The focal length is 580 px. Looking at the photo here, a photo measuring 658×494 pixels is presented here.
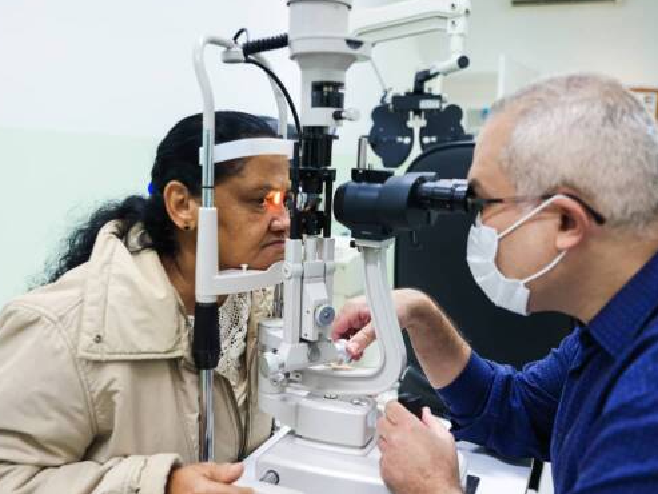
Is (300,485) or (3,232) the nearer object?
(300,485)

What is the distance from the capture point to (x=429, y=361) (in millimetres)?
1253

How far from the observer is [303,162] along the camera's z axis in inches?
38.5

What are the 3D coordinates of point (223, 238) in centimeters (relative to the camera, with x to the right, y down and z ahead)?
(-21, -2, 116)

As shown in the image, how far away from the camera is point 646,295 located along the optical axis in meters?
0.79

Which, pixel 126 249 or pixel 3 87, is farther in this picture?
pixel 3 87

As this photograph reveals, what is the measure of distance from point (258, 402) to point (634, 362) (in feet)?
2.39

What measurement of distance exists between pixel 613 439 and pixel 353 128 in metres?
3.11

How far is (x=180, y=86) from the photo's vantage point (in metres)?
1.91

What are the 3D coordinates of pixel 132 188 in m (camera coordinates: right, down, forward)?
(-0.62, -0.18, 1.87)

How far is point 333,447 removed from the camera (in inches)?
42.7

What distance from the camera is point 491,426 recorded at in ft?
3.93

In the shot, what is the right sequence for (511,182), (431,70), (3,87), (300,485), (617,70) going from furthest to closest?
(617,70) → (431,70) → (3,87) → (300,485) → (511,182)

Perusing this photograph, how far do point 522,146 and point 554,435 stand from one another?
500 mm

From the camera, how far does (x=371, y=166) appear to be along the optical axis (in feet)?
3.42

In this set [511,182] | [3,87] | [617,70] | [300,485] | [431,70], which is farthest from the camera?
[617,70]

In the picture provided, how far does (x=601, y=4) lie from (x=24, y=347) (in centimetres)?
530

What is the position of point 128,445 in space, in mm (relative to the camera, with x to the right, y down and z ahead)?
(-342, 339, 1000)

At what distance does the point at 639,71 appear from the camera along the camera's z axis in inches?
190

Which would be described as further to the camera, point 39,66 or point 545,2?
point 545,2

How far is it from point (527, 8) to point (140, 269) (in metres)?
4.94

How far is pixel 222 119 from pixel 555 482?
0.89m

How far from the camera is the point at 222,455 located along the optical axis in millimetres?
1229
